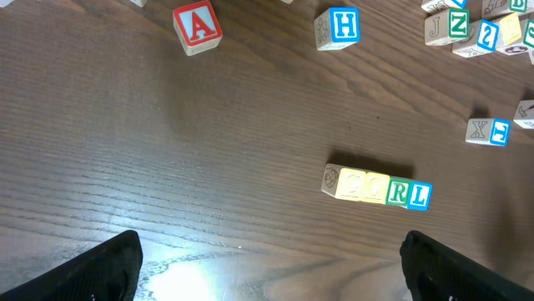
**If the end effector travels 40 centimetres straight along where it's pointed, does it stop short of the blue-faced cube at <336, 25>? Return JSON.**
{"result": false}

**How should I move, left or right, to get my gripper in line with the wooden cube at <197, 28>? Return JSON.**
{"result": "left"}

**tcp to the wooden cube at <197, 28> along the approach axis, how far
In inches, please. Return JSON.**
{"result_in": 6.1}

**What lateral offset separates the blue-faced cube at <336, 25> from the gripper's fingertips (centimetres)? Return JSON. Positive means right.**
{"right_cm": 6.0}

